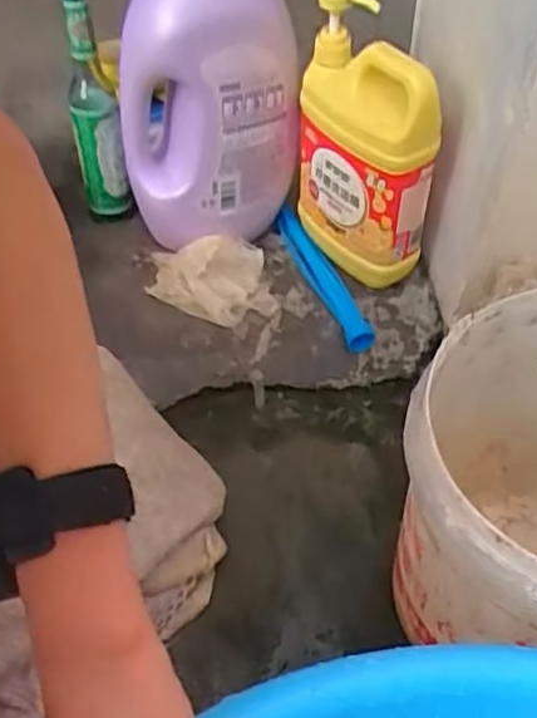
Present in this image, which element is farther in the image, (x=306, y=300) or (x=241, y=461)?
(x=306, y=300)

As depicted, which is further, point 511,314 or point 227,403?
point 227,403

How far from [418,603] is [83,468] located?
347 mm

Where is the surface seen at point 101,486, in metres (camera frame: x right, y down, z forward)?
(-0.067, 0.052, 0.311)

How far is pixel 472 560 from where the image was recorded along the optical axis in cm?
45.0

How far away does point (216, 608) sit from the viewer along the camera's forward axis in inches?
24.94

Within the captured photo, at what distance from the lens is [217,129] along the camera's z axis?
0.802 m

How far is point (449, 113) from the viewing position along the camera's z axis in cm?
77.2

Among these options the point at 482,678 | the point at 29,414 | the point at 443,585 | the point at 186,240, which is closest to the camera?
the point at 29,414

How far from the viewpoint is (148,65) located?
2.651 feet

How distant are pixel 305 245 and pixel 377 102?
0.190 meters

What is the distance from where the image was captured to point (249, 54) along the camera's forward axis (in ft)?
2.531

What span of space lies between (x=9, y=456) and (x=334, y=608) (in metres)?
0.394

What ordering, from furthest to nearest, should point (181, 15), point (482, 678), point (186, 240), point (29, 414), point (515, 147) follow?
point (186, 240), point (181, 15), point (515, 147), point (482, 678), point (29, 414)

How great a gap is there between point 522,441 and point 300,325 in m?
0.268

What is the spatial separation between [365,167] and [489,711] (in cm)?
51.8

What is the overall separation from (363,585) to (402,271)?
13.37 inches

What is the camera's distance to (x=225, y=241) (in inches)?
33.61

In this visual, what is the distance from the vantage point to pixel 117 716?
30.3 centimetres

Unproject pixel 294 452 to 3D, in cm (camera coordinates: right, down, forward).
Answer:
(2.5, 9.1, 74.2)

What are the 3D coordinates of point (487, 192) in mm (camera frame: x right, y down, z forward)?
(194, -142, 730)

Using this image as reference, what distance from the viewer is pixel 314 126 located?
809mm
